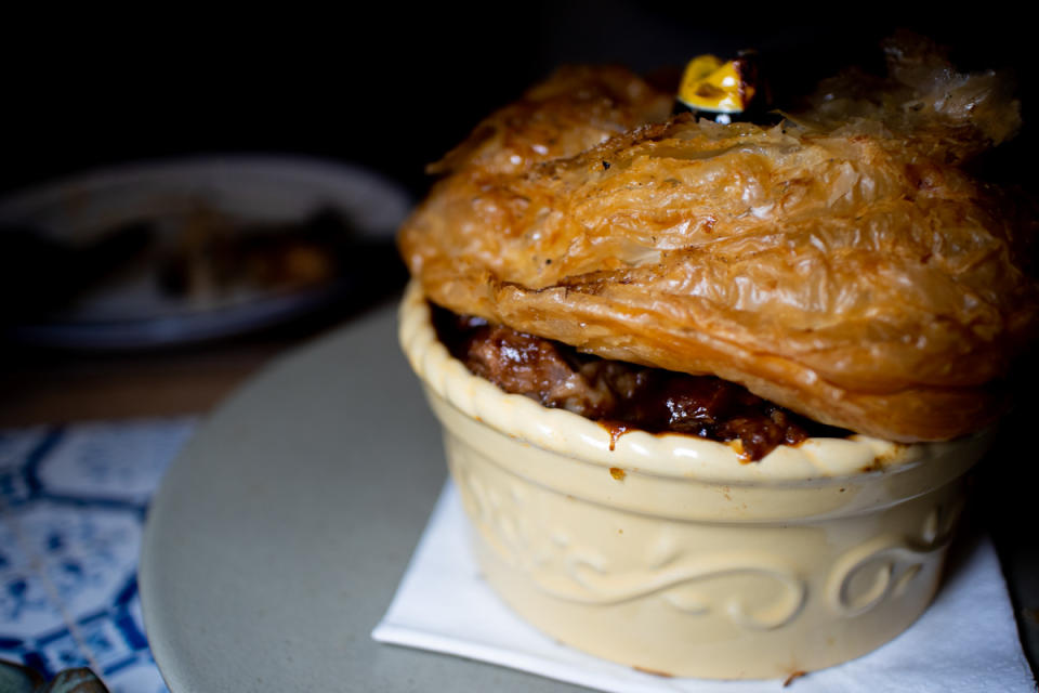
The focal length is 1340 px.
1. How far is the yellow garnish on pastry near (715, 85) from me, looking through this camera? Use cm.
~29.7 cm.
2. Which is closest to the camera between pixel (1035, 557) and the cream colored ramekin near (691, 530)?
The cream colored ramekin near (691, 530).
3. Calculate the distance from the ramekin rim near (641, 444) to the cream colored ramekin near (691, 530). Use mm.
~26 mm.
